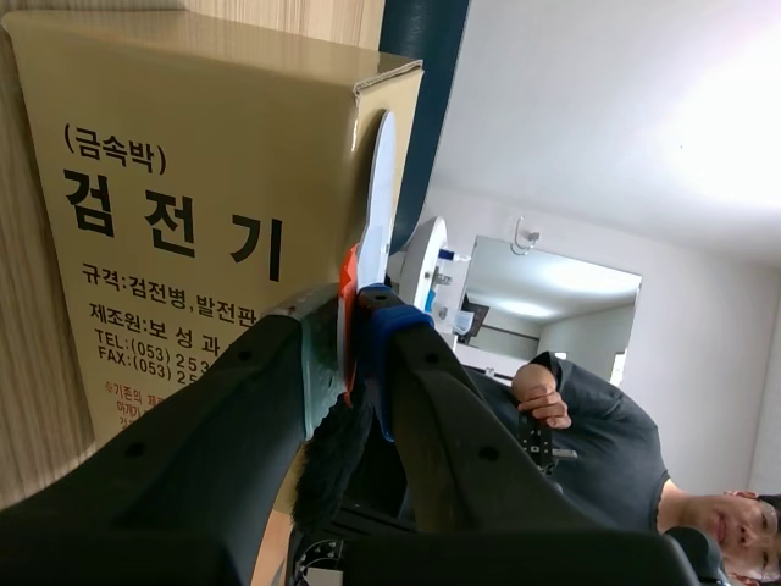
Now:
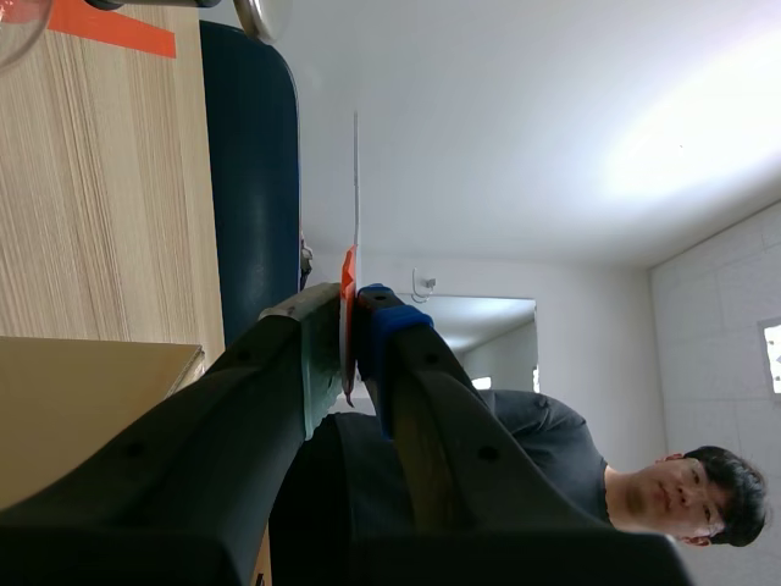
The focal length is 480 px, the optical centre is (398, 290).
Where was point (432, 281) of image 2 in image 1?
[535, 234]
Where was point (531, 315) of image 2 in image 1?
[633, 294]
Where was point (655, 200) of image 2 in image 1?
out of view
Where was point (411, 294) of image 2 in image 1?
[511, 244]
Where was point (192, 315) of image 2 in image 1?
hidden
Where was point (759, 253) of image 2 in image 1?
out of view
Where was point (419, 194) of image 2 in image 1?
[547, 137]
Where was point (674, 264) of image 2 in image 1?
out of view
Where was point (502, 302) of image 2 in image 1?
[605, 272]
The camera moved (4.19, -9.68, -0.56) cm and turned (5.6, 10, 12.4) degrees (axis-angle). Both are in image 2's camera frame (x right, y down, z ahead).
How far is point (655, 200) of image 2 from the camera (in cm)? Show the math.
In image 1: out of view, so can't triangulate
Depth by eye ≈ 204.1 cm
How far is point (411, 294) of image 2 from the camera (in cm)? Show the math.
In image 1: (511, 244)
Lens distortion: small
Without the rotation = (511, 244) rotated by (-5.6, -10, -12.4) degrees = (418, 278)
Parallax in y = 278 - 294 = -16 px
Pixels from centre = 278 - 290 = -12 px
Depth = (focal length × move down - pixels from centre × move ahead) / parallax = (480 × (-9.68) - (-12) × (-0.56)) / (-16) = (-4646.4 - 6.72) / (-16) = -4653.12 / (-16) = 290.8 cm
